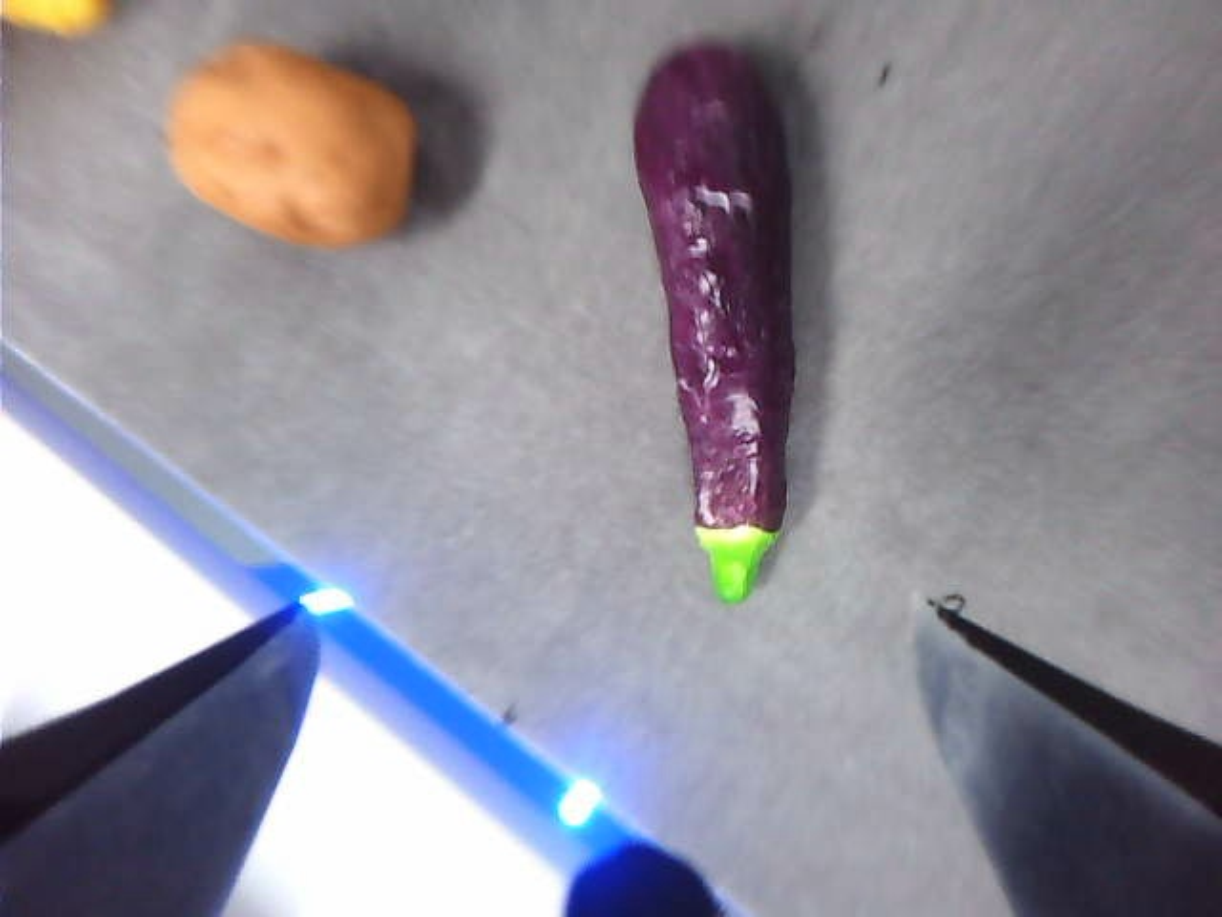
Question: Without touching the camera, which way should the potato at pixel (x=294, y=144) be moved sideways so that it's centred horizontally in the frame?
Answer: right

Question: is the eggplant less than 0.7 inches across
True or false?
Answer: false

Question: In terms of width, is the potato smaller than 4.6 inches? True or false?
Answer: true

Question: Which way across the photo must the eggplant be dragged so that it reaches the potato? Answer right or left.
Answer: left

